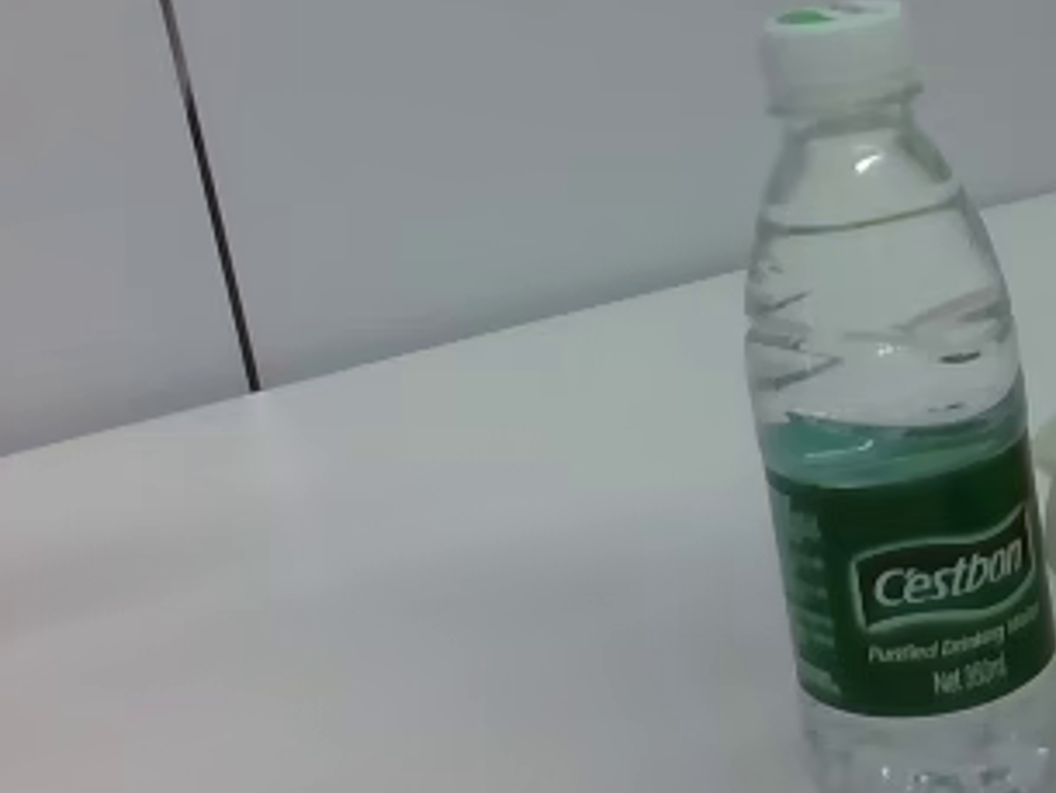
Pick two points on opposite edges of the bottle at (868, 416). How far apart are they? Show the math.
Real span ≈ 5.8 cm
Edge pixels: (761, 433), (1024, 392)
Span in the image = √((1024 - 761)² + (433 - 392)²) = 266 px
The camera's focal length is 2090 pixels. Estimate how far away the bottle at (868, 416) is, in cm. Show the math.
Distance from the camera = focal length × real span / span in the image = 2090 × 5.8 / 266 = 45.6 cm
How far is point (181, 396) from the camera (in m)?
0.86
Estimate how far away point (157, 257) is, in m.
0.85
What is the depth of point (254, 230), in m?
0.87
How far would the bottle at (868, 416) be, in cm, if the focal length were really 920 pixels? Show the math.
Distance from the camera = focal length × real span / span in the image = 920 × 5.8 / 266 = 20.1 cm
